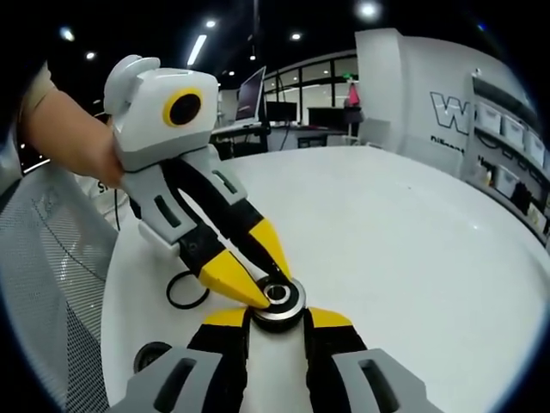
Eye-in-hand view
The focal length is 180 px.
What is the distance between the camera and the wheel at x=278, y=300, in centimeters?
11.5
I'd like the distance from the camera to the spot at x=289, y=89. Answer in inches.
145.8
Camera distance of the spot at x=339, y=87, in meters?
2.693
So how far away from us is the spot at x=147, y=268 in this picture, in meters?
0.161
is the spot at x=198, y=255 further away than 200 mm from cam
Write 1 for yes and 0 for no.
0
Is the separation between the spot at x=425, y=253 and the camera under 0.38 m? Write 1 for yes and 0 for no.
1
